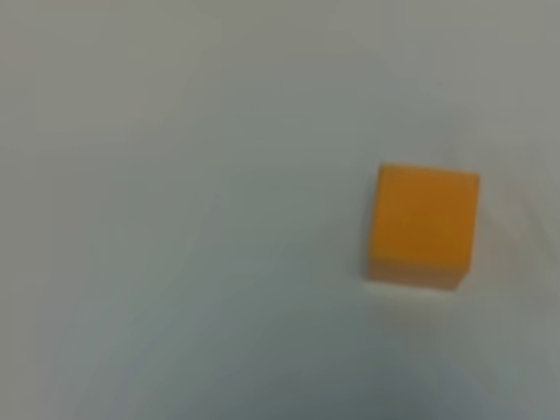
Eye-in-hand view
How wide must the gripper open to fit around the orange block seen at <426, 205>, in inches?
1.5 inches
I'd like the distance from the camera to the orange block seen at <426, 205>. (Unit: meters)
0.342 meters
